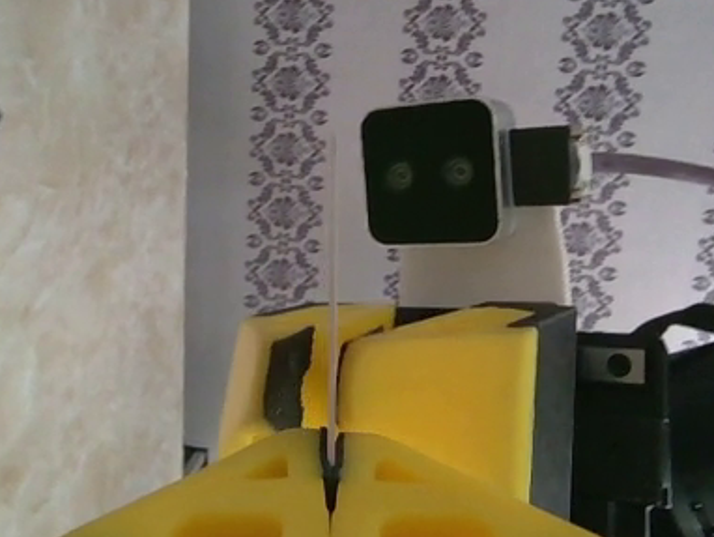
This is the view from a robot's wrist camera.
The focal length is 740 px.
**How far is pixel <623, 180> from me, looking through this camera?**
Approx. 61.2 cm.

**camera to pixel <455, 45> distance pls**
Approx. 62.1 cm.

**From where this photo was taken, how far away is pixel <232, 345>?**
Approx. 71.4 cm.

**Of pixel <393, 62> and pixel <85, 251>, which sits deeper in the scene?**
Pixel <393, 62>.

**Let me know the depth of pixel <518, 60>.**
Approx. 61.8 cm.

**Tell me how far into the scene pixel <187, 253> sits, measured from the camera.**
Approx. 69.3 cm.

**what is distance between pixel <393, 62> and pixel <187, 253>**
Approx. 26.1 cm.

